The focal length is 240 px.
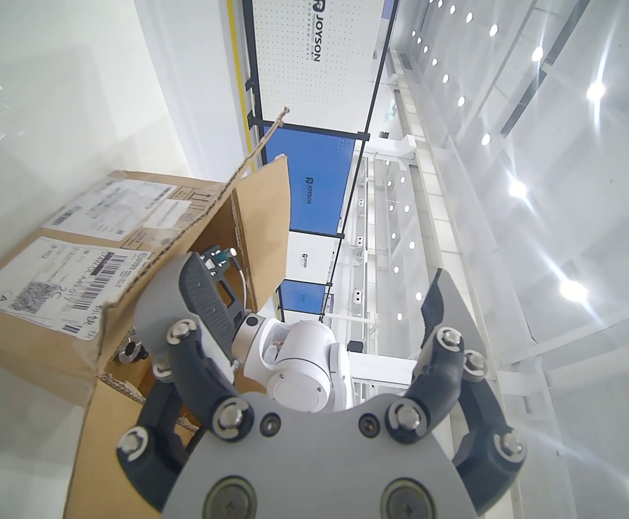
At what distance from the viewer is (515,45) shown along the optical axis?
4115 millimetres

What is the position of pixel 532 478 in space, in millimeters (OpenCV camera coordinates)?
(3443, 3579, 3289)

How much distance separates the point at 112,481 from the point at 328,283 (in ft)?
13.833

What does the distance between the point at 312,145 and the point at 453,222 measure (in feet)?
15.045

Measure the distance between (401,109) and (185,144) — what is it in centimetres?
795.1

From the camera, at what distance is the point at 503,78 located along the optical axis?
14.694 feet

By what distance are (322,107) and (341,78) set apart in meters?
0.282

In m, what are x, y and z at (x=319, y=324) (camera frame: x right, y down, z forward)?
(-0.002, 0.094, 0.341)

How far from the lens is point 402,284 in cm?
677.5

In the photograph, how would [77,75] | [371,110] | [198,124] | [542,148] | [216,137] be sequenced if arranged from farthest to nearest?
[542,148], [371,110], [216,137], [198,124], [77,75]

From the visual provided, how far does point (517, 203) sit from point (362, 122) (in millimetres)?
4031

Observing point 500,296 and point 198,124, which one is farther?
point 500,296

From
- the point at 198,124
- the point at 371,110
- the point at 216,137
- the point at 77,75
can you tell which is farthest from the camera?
the point at 371,110

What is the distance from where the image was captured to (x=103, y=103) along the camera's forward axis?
0.257 meters

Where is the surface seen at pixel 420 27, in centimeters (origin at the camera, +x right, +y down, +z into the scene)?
(313.2, -736.5, 688.1)

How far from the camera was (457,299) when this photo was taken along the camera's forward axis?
0.328 feet

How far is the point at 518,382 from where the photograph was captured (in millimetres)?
3948

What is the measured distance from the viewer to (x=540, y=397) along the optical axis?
139.74 inches

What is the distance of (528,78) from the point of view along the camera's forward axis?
3.934 meters

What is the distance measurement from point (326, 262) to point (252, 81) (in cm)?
257.3

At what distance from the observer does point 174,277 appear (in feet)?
0.277

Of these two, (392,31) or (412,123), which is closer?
(392,31)

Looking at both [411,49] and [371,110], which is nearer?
[371,110]
